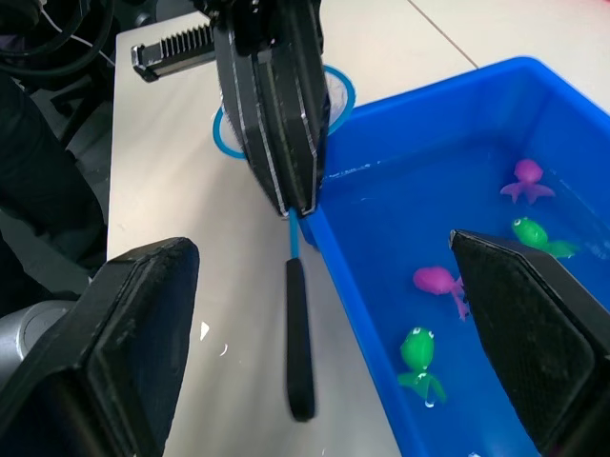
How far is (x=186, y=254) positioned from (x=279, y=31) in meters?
0.076

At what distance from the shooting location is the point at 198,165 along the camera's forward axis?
1.197 feet

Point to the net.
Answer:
(297, 319)

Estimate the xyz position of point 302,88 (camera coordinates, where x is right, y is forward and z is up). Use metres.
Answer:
(-0.001, 0.110, 0.041)

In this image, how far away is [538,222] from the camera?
25.8 cm

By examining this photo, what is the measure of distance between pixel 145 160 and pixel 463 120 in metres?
0.304

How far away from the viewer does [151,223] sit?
33.4 cm

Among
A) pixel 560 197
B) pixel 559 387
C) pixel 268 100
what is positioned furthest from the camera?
pixel 560 197

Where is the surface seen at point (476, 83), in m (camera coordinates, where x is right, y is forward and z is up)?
(0.121, 0.262, 0.101)

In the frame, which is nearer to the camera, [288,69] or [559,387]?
[559,387]

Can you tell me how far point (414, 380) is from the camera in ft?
0.660

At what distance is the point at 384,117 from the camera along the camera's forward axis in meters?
0.262

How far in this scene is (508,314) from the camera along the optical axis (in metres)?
0.073

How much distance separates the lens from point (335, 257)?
0.600 ft

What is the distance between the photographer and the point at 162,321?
0.228 feet

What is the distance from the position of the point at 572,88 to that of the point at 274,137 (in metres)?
0.240

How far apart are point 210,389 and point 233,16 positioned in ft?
0.695

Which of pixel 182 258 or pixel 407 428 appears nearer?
pixel 182 258
